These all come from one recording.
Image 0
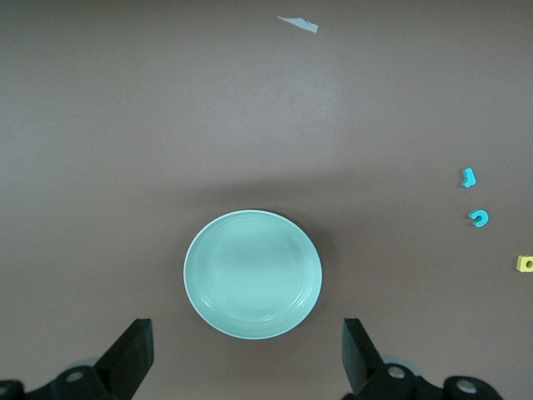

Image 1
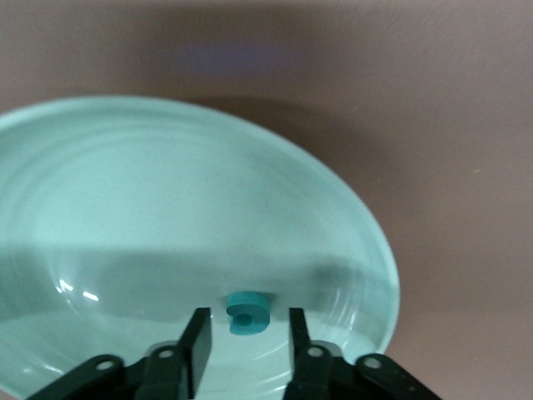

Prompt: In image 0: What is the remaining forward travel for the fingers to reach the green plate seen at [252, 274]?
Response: 31.6 centimeters

